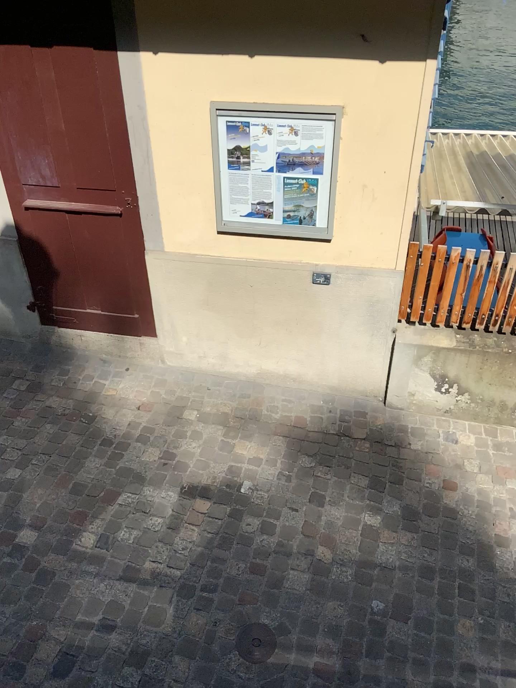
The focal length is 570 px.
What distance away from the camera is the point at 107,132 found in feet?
10.8

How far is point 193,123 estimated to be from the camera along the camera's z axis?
10.4 ft

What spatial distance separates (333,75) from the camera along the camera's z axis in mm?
2887

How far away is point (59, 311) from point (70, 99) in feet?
5.03

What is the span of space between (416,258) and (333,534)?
1.69 m

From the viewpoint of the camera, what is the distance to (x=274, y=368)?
4023 millimetres

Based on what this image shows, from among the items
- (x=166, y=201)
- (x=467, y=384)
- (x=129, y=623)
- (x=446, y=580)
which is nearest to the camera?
(x=129, y=623)

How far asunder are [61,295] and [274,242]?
1.65m

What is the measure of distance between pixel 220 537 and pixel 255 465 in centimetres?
57

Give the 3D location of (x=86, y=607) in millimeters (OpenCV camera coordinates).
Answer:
(-839, 1287, 2773)

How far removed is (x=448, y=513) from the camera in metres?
3.33

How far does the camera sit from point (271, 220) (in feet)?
11.2

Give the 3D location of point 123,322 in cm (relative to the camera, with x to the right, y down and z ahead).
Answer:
(-96, -14, 407)

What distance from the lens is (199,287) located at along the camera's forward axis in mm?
3777

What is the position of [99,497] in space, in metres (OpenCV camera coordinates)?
(-0.92, 0.90, 3.31)

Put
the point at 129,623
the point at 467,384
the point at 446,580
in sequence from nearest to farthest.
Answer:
the point at 129,623, the point at 446,580, the point at 467,384

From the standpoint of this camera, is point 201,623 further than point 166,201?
No

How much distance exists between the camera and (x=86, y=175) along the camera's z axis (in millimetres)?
3473

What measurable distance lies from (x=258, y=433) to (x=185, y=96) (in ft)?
6.86

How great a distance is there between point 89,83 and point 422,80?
1773 mm

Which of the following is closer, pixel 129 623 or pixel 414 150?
pixel 129 623

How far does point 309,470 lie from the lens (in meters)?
3.56

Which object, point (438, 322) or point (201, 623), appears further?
point (438, 322)
